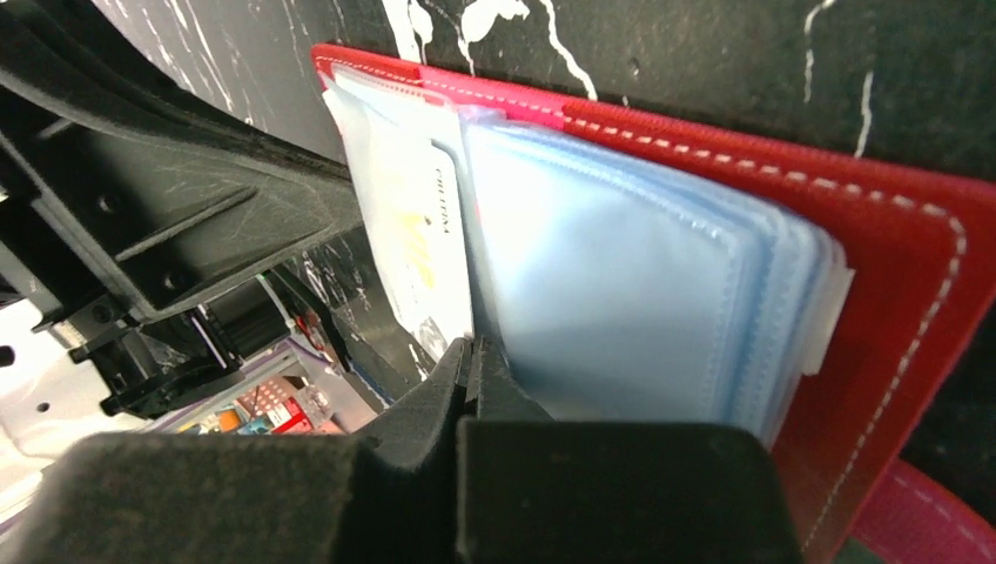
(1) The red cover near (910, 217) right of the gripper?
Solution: Yes.
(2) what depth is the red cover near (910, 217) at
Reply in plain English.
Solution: The depth of the red cover near (910, 217) is 5.4 centimetres.
